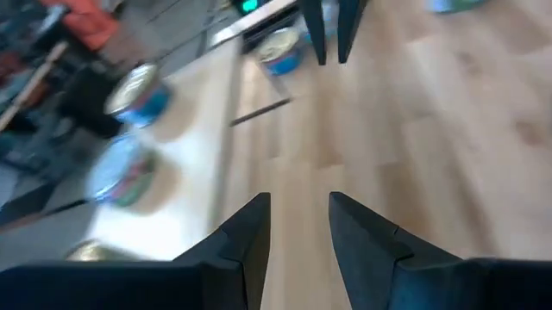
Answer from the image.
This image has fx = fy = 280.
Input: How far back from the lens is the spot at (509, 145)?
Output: 0.28 meters
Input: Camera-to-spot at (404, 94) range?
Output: 0.38 meters
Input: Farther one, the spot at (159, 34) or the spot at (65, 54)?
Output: the spot at (159, 34)
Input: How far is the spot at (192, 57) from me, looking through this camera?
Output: 3.16 meters
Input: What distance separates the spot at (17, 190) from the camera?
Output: 3.79 meters
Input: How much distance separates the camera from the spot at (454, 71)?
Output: 0.35 meters
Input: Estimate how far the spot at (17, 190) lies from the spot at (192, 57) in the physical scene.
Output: 3.11 meters
